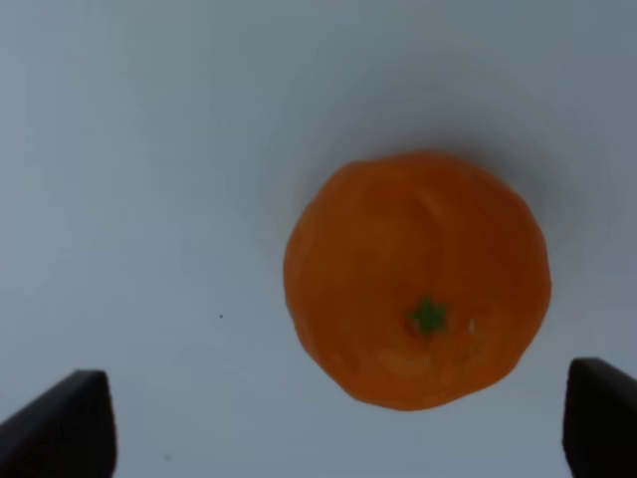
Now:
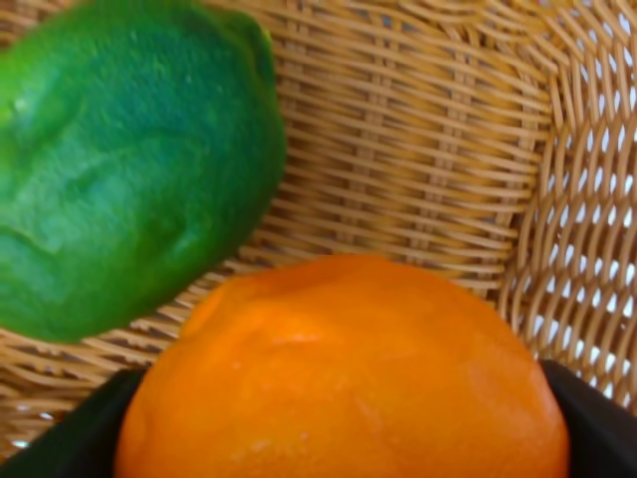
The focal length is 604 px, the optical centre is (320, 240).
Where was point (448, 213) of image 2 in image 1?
out of view
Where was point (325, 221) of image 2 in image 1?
out of view
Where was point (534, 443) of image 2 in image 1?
moved
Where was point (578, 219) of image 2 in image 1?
out of view
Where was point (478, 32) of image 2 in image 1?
out of view
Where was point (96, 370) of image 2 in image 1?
out of view
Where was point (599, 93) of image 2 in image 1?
out of view
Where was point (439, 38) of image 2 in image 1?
out of view
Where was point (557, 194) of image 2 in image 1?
out of view
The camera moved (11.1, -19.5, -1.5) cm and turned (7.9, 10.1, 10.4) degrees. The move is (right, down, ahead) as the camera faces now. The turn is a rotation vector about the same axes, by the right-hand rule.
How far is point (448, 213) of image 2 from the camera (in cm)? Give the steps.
Match in image 1: out of view, so can't triangulate
Estimated depth ≈ 20.0 cm
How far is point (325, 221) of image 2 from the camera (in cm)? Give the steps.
Match in image 1: out of view, so can't triangulate
Estimated depth ≈ 19.3 cm
